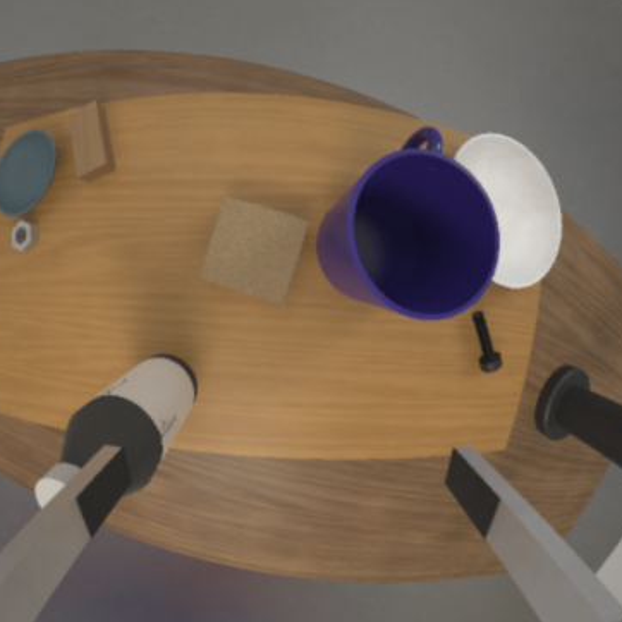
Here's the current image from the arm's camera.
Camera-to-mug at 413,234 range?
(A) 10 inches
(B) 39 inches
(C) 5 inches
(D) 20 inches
A
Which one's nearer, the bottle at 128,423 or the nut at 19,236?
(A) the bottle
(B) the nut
A
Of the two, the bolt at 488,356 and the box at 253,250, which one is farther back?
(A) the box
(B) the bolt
B
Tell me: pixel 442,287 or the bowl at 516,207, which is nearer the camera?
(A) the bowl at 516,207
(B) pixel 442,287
B
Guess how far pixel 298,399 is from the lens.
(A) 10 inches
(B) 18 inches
A
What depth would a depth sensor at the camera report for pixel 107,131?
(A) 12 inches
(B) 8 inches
B
